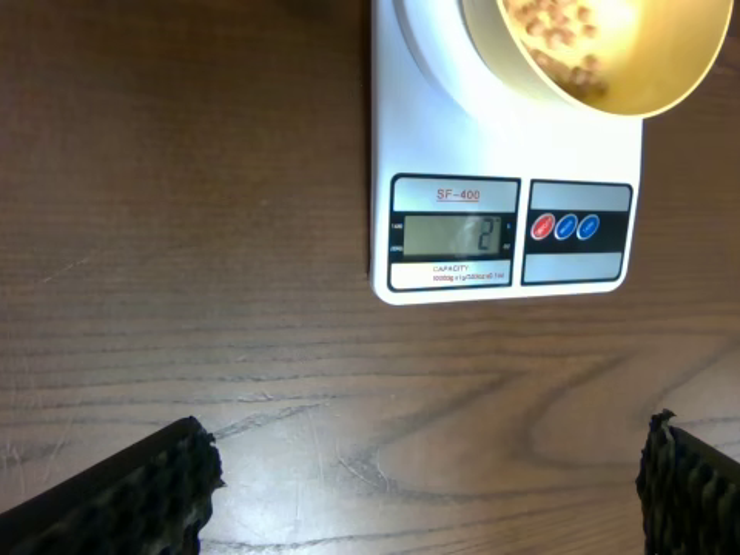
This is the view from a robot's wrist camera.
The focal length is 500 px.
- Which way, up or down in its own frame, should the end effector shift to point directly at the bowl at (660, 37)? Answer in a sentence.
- In the end effector's frame, pointing straight at the bowl at (660, 37) requires the gripper to move up.
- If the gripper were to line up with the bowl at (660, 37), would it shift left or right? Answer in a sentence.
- Aligning the TCP with the bowl at (660, 37) requires a shift to the right.
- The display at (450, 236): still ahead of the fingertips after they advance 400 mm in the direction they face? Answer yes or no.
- no
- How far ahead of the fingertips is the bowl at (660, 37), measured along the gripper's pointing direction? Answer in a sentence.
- The forward distance from the fingertips along the gripper's pointing direction to the bowl at (660, 37) is 185 mm.
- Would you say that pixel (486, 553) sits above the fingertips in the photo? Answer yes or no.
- No.
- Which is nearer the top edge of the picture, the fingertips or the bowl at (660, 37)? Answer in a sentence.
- The bowl at (660, 37) is closer to the top edge than the fingertips.
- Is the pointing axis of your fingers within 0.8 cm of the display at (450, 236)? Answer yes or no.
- no
